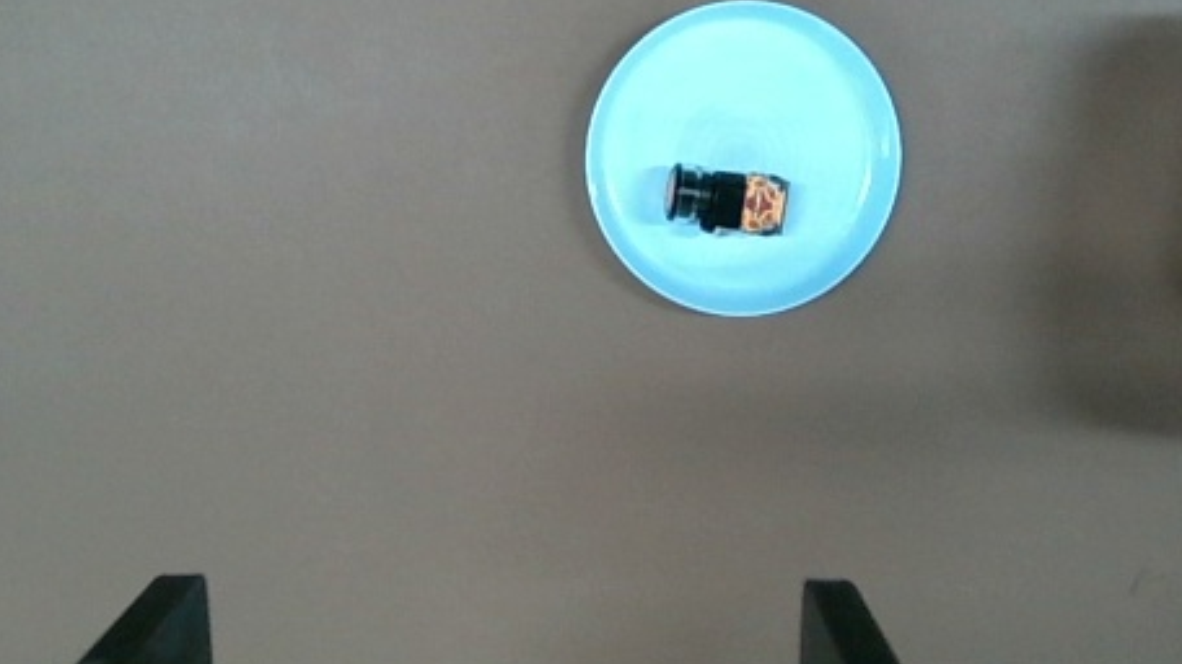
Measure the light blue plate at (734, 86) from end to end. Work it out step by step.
True size: about 18.6 cm
Edge pixels: (743, 1), (743, 315)
Size in the image = 315 - 1 = 314 px
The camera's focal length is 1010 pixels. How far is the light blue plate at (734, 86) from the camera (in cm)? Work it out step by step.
Distance from the camera = focal length * true size / size in the image = 1010 * 18.6 / 314 = 59.8 cm
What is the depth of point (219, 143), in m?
0.61
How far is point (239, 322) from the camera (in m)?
0.62
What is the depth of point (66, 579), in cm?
63.9
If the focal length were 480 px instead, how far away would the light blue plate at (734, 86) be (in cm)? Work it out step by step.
Distance from the camera = focal length * true size / size in the image = 480 * 18.6 / 314 = 28.4 cm
